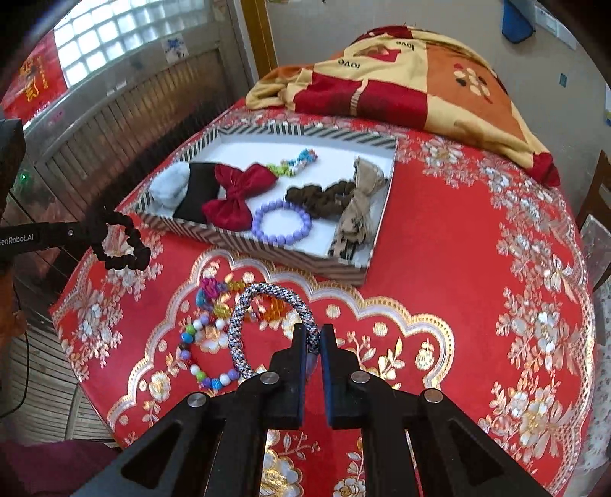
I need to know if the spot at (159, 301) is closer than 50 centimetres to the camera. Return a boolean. true
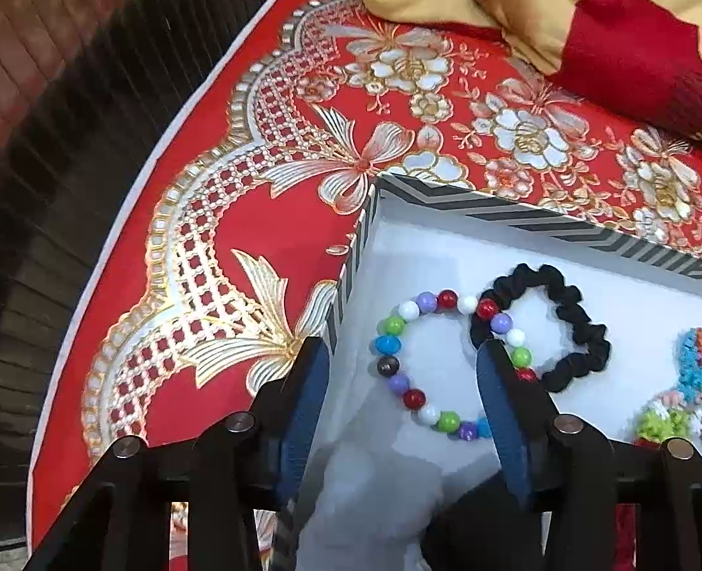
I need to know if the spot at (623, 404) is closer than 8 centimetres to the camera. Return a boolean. false
